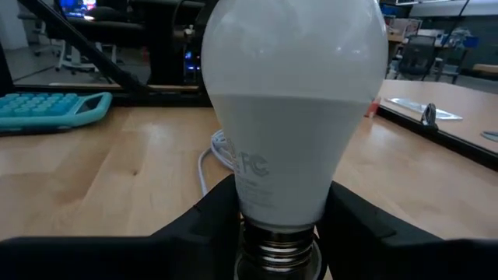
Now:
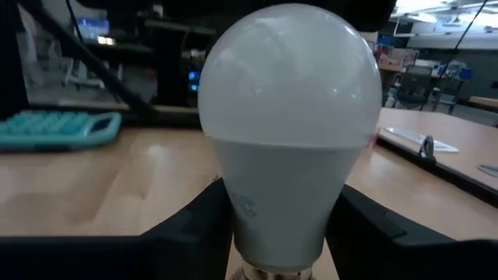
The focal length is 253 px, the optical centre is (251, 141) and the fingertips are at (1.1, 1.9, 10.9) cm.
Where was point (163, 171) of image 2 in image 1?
[156, 148]
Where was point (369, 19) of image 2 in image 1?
out of view
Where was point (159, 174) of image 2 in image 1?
[152, 151]
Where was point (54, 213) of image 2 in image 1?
[42, 193]
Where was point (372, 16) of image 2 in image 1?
out of view
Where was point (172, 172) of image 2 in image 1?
[165, 148]
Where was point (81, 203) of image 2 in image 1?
[70, 182]
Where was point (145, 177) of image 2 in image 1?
[137, 155]
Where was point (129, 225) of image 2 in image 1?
[120, 202]
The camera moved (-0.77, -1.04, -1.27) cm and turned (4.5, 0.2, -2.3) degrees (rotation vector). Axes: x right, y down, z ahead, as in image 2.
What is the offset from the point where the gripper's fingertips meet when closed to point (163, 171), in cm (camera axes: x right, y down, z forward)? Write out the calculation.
Same point in image 1: (156, 148)
Lens distortion: small
With the camera's turn undone = (156, 148) rotated by (-4.5, -0.2, 2.3) degrees = (154, 164)
Shift in x = 154 - 163 = -9 px, too small to triangulate
Estimated depth ≈ 33.6 cm
Right of the camera ≈ -11.8 cm
Down from the camera ≈ 4.1 cm
From the fingertips = (right, down, depth) - fingertips = (-11.8, 4.1, 33.6) - (1.1, 1.9, 10.9) = (-12.9, 2.2, 22.7) cm
Between the fingers? no
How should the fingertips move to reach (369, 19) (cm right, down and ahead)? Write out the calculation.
Same point in image 1: out of view, so can't triangulate
Estimated depth ≈ 16.1 cm
Right of the camera = (x - centre x) * depth / focal length = (369 - 251) * 16.1 / 253 = 7.5 cm
Down from the camera = (y - centre y) * depth / focal length = (19 - 141) * 16.1 / 253 = -7.8 cm
From the fingertips = (right, down, depth) - fingertips = (7.5, -7.8, 16.1) - (1.1, 1.9, 10.9) = (6.4, -9.7, 5.2) cm
Between the fingers? no
